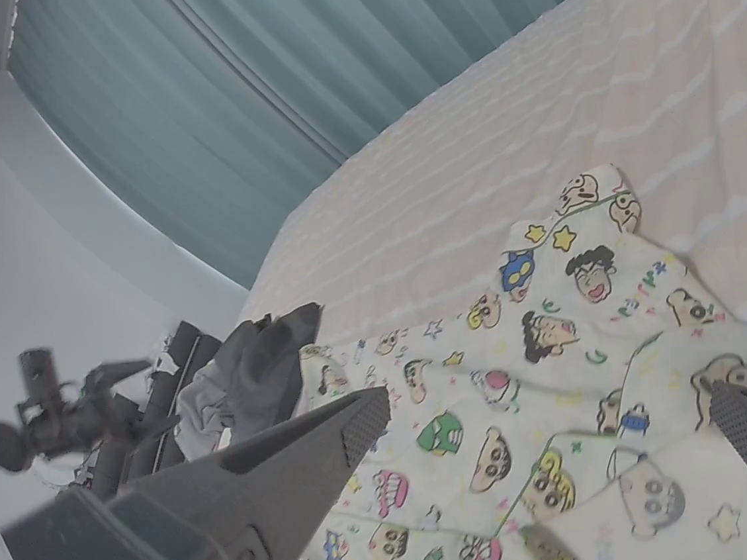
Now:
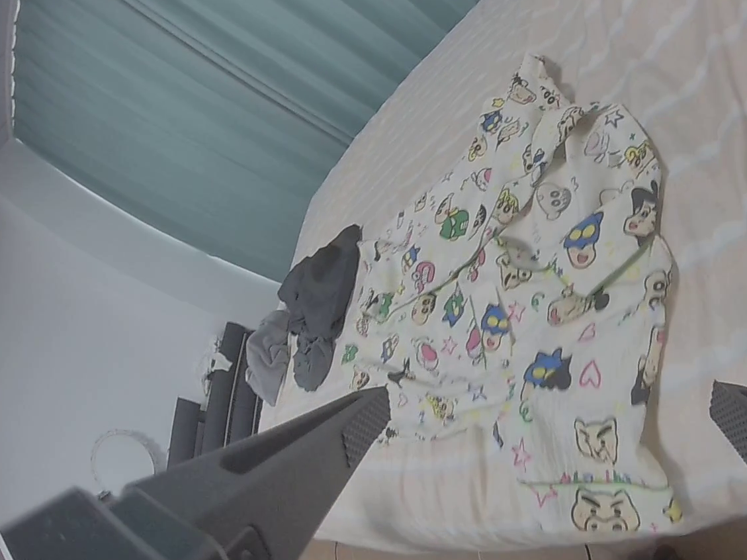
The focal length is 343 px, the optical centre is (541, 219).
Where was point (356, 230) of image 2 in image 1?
[315, 313]
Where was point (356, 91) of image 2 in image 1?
[360, 106]
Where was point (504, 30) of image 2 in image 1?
[553, 84]
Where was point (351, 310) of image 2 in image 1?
hidden
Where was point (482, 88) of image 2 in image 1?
[514, 168]
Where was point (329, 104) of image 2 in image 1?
[327, 115]
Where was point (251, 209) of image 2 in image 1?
[226, 208]
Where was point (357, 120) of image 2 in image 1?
[356, 139]
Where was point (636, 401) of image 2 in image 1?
out of view
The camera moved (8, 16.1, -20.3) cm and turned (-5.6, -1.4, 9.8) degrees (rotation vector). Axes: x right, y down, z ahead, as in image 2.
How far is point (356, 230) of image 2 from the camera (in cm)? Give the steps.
Match in image 1: (315, 313)
Lens distortion: too large to triangulate
Depth ~ 79.8 cm
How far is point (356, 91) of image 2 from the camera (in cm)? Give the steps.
Match in image 1: (360, 106)
Lens distortion: too large to triangulate
Depth ~ 158.6 cm
